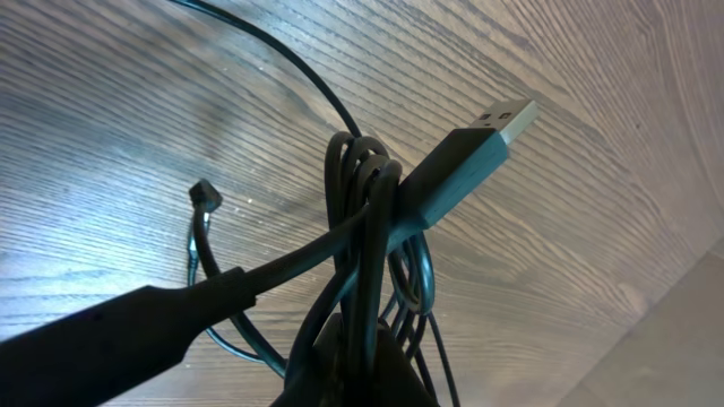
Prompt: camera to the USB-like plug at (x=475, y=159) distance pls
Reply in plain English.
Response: Measured from the camera, the USB-like plug at (x=475, y=159) is 79 mm away.

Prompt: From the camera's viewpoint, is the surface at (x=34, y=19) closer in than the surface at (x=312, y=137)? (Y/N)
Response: Y

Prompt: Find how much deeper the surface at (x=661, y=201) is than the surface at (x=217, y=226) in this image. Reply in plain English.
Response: The depth offset of the surface at (x=661, y=201) relative to the surface at (x=217, y=226) is 278 mm.

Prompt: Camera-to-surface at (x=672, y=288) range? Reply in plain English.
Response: From where the picture was taken, the surface at (x=672, y=288) is about 756 mm away.

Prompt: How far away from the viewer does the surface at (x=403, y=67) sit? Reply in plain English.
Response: The estimated depth of the surface at (x=403, y=67) from the camera is 248 mm.

